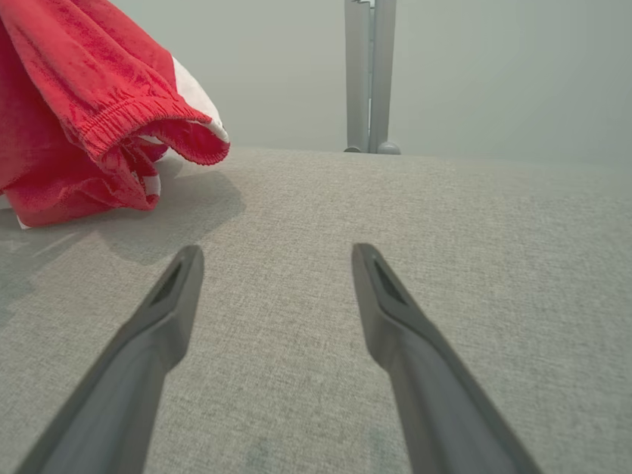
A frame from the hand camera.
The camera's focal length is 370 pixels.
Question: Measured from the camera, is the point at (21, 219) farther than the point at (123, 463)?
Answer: Yes.

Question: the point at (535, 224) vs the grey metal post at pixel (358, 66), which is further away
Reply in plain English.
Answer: Depth comparison of the point at (535, 224) and the grey metal post at pixel (358, 66): the farther is the grey metal post at pixel (358, 66).

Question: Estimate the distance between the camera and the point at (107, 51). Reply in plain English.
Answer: The estimated depth of the point at (107, 51) from the camera is 8.1 in.

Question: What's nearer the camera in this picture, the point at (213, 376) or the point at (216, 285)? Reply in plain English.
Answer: Between the point at (213, 376) and the point at (216, 285), the one that comes first in depth is the point at (213, 376).

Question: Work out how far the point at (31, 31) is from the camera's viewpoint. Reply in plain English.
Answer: In this image, the depth of the point at (31, 31) is roughly 7.2 in.

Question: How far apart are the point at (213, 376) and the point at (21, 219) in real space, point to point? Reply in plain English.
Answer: Between the point at (213, 376) and the point at (21, 219), the distance is 8.6 in.

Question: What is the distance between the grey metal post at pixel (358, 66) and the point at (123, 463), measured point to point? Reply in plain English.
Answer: From the grey metal post at pixel (358, 66) to the point at (123, 463) it is 24.7 in.

